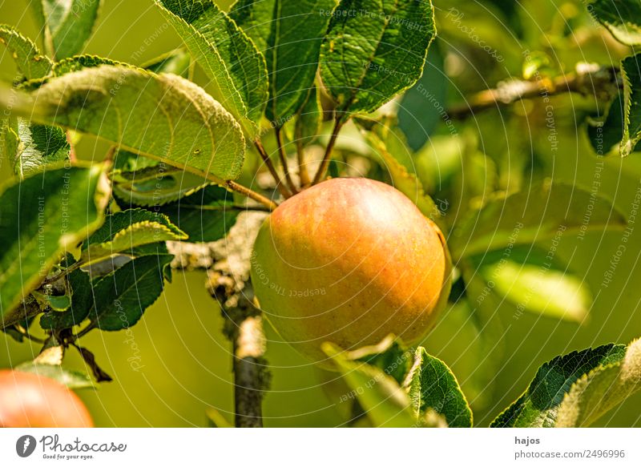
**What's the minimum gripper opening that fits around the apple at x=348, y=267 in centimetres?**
6.5 centimetres

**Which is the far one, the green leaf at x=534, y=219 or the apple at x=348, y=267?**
the green leaf

